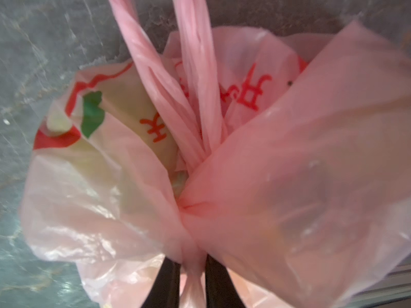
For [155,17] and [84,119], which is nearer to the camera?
[84,119]

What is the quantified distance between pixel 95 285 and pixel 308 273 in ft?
0.531

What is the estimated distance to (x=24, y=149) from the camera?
4.91 inches

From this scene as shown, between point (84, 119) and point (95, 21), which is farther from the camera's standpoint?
point (95, 21)

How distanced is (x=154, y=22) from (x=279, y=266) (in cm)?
18.0

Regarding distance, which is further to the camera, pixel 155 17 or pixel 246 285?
pixel 246 285

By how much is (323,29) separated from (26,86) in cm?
22.5

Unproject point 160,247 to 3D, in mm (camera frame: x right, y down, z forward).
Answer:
(-21, 39, 77)

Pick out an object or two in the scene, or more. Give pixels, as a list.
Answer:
- gathered knot [188, 210]
- plastic bag [321, 159]

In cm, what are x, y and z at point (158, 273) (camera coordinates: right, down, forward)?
(-1.9, 4.5, 6.9)

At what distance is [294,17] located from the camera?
0.133 meters

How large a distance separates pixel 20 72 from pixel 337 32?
0.237 metres

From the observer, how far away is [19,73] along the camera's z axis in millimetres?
109

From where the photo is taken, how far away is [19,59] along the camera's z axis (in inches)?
4.21

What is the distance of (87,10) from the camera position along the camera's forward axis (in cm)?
10.6

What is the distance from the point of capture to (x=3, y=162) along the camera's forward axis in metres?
0.124

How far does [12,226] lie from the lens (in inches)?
5.64

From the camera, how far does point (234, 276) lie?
0.165m
